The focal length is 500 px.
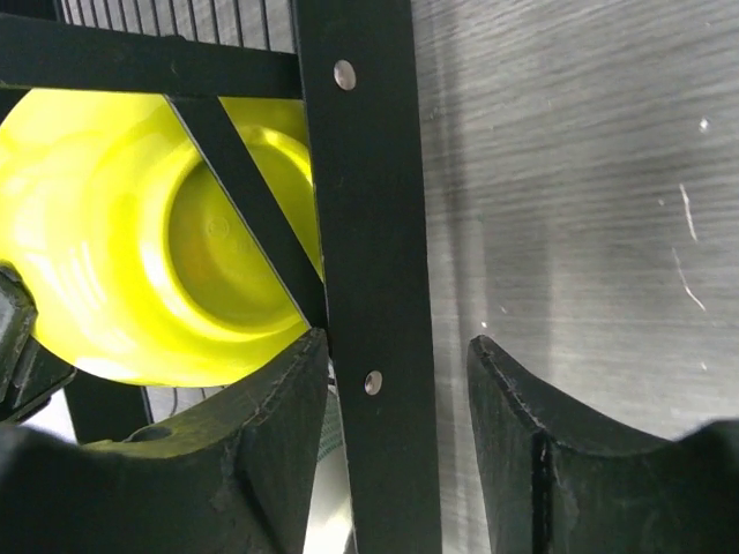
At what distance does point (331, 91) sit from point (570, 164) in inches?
3.21

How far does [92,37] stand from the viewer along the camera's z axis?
0.101 metres

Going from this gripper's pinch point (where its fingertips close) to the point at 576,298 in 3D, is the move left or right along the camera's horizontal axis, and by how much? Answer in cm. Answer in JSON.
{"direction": "right", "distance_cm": 6.5}

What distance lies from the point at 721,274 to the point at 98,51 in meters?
0.166

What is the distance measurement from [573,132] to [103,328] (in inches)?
5.91

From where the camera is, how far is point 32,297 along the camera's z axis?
0.451 ft

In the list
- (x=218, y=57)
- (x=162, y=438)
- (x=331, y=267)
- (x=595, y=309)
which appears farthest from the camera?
(x=595, y=309)

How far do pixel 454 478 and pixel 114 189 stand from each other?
0.186 metres

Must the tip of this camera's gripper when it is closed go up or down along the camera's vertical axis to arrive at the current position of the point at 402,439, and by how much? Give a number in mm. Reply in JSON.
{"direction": "down", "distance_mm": 36}

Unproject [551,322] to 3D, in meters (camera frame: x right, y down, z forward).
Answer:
(0.067, 0.017, 0.178)

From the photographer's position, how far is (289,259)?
0.453 ft

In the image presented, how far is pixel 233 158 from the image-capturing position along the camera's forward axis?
0.412 ft

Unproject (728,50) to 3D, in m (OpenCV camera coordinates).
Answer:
(0.095, -0.060, 0.125)

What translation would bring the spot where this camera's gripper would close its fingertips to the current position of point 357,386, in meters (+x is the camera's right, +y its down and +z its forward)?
(-0.012, 0.013, 0.004)

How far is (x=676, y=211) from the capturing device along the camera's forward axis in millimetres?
142

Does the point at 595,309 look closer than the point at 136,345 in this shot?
No

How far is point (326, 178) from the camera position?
0.137 metres

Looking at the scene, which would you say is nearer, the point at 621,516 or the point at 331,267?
the point at 621,516

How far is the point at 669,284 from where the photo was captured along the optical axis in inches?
5.84

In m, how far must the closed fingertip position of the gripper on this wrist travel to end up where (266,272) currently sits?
0.044

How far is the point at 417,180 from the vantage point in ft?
0.529

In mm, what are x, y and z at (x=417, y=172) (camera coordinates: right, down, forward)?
(16, -34, 161)

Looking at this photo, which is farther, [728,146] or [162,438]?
[728,146]

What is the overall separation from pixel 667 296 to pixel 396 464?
0.104 metres

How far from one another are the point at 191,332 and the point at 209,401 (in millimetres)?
50

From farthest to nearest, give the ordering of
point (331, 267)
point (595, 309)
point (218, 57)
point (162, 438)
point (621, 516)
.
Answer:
point (595, 309), point (331, 267), point (218, 57), point (162, 438), point (621, 516)

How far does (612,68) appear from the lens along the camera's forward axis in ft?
0.477
